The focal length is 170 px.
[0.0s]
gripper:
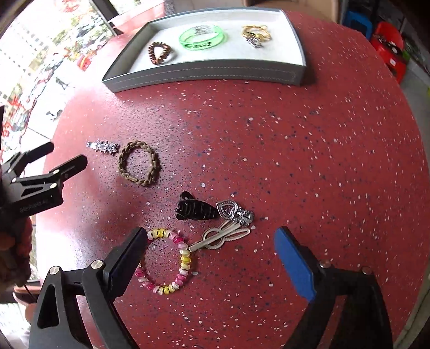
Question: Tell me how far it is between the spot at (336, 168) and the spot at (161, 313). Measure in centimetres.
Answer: Roughly 25.3cm

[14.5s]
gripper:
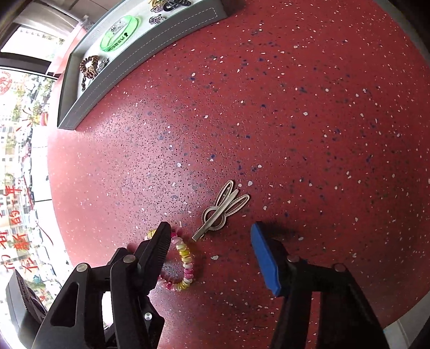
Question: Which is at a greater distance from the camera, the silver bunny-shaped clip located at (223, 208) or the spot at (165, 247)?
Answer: The silver bunny-shaped clip located at (223, 208)

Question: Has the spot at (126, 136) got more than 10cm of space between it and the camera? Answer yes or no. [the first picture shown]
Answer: Yes

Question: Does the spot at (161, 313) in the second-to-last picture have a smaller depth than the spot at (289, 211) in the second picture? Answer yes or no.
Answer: No

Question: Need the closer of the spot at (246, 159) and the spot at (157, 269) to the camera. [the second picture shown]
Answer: The spot at (157, 269)

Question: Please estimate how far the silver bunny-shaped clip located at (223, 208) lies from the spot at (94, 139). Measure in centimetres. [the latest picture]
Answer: Roughly 19.5cm

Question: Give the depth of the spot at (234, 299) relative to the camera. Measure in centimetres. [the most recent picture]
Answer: Roughly 12.9cm

